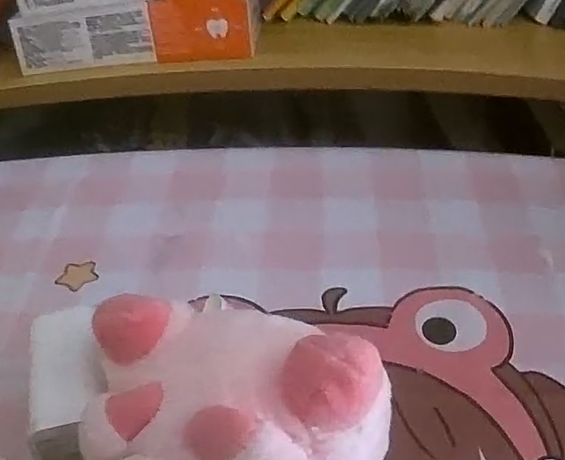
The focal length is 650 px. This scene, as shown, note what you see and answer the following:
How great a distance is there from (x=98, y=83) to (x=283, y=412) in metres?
0.290

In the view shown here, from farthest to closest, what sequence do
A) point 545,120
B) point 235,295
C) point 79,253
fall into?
1. point 545,120
2. point 79,253
3. point 235,295

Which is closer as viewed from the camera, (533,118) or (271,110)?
(533,118)

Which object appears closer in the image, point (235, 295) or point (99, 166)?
point (235, 295)

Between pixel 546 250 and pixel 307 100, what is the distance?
31.9 cm

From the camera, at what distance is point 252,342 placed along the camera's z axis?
0.160m

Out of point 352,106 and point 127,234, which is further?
point 352,106

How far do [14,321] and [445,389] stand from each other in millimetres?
184

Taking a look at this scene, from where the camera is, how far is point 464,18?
0.405 metres

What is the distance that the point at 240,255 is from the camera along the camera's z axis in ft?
0.973

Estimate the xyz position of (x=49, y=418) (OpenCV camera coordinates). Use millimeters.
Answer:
(-68, 53, 176)

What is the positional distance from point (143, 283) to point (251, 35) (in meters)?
0.165

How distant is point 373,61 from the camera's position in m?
0.369

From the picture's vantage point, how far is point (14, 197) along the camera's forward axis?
349 millimetres

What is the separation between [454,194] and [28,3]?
0.859 ft

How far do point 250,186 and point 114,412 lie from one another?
0.651 feet

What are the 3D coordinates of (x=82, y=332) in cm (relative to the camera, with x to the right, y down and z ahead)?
(-6.5, 3.2, 20.3)

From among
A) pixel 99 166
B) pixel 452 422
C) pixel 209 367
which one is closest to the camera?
pixel 209 367

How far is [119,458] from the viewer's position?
0.148 metres

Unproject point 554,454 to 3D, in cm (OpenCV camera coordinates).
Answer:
(9.7, 7.4, 20.6)

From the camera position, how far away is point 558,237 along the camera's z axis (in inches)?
11.70

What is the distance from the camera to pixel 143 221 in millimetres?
322

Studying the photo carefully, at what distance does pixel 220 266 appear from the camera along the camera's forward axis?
291 mm
